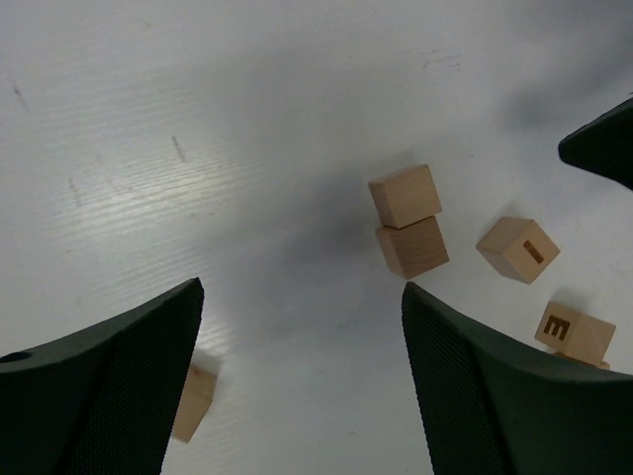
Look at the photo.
- Let me know whether the cube near (413,249) exceeds 8.2 centimeters in width. Yes or no?
- no
- distance camera the cube near (413,249)
I need it in cm. Reply in plain English.
- Along the camera's viewing axis, the cube near (413,249) is 22.7 centimeters out.
